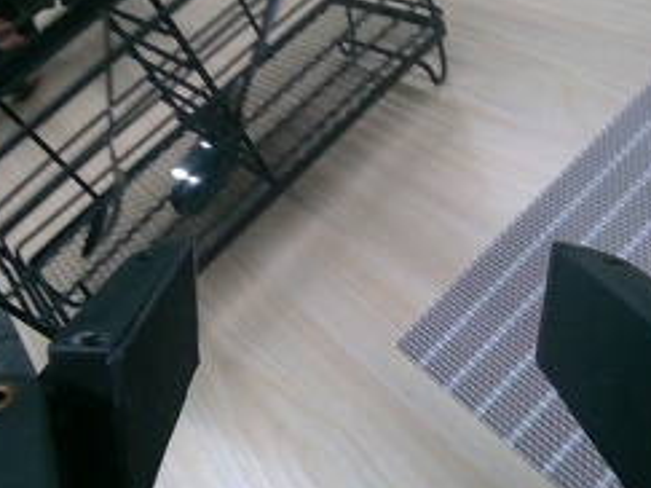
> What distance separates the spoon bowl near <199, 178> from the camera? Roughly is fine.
0.25m
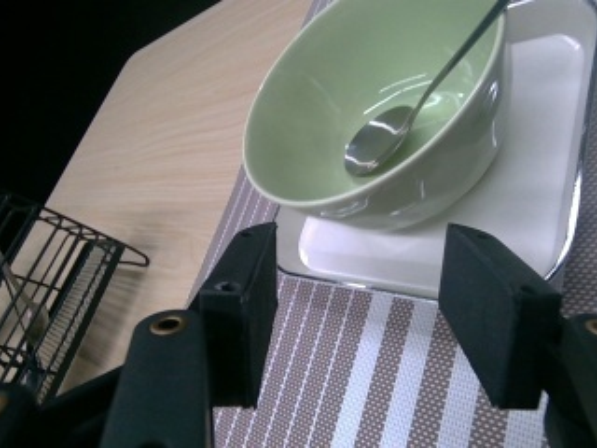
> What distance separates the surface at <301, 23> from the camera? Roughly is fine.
0.37m
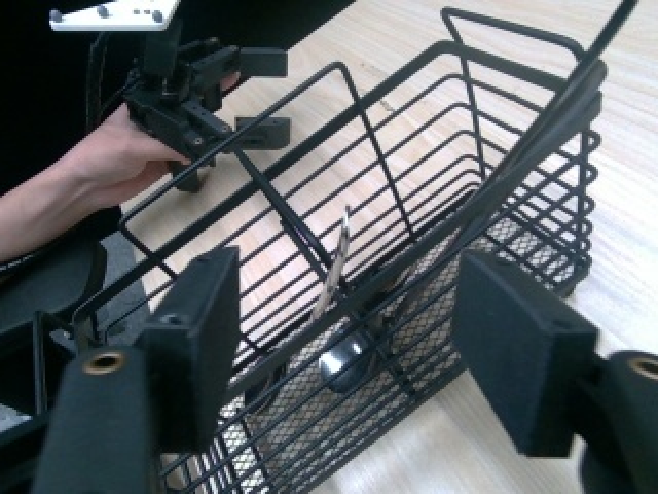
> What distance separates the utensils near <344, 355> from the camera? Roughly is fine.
0.23m
